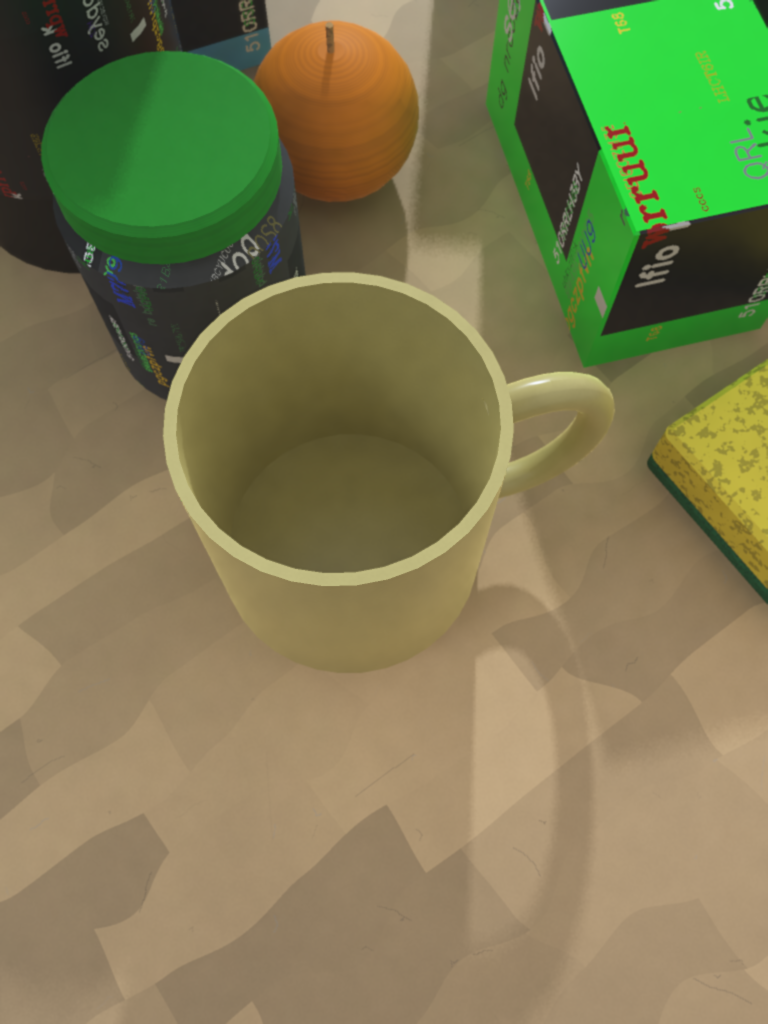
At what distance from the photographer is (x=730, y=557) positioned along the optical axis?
309 mm

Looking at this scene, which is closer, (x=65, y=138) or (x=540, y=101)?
(x=65, y=138)

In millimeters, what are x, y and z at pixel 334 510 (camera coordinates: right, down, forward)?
(-16, 0, 314)

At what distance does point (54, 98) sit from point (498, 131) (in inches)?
6.65

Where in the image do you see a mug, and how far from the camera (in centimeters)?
(356, 461), 32.0 centimeters

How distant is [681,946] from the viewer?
0.270 meters

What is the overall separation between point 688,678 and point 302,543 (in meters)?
0.127

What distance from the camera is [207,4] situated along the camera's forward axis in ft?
1.161

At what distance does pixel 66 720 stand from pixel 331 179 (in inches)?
7.75

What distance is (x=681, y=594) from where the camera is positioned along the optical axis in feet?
1.010

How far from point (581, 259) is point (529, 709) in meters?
0.144

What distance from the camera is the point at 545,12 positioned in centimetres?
29.9

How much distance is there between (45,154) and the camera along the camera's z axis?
253 mm

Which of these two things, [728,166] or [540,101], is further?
[540,101]

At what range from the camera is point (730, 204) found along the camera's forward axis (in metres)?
0.272

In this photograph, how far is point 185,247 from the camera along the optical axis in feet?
0.822

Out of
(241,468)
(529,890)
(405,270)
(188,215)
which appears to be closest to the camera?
(188,215)

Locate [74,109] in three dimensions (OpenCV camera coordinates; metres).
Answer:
(-0.082, -0.107, 0.258)
